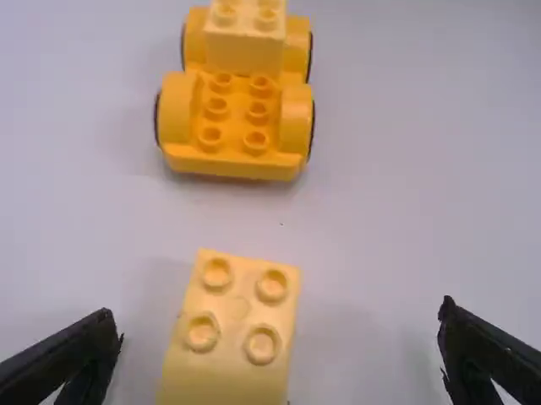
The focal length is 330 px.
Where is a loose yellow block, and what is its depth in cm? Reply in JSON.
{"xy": [235, 324], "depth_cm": 8.8}
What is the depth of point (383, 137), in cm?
16.3
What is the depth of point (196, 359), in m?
0.083
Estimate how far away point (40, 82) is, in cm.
16.1
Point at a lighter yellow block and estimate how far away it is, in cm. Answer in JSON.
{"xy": [243, 52], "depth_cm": 13.3}
